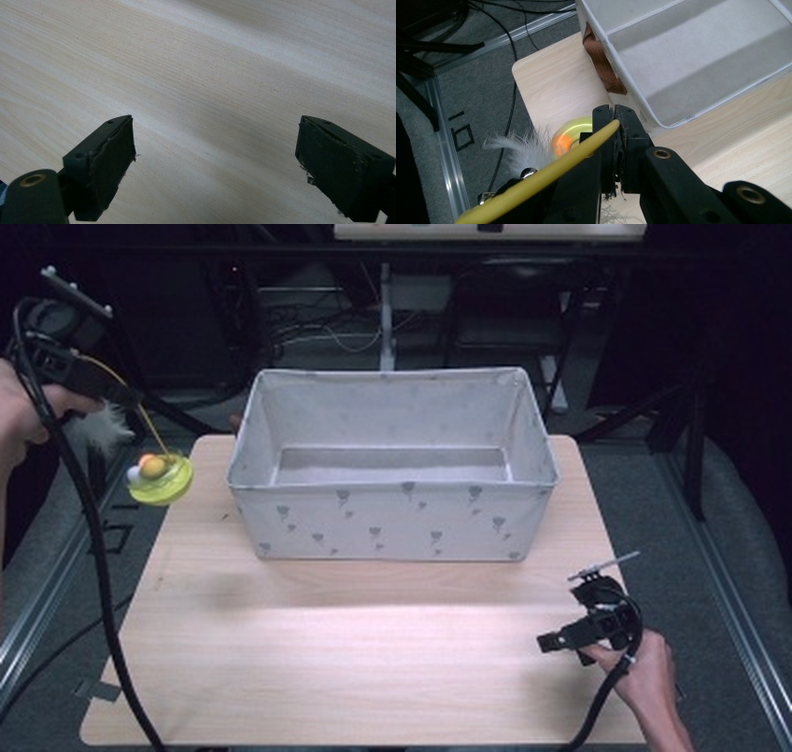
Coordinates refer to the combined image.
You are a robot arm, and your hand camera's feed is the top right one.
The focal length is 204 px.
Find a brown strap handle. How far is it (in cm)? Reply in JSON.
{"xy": [602, 62], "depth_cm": 30.7}
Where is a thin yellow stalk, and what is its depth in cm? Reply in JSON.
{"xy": [583, 148], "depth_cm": 7.1}
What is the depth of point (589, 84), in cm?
47.5
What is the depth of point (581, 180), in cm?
6.2
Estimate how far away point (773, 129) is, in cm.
42.0
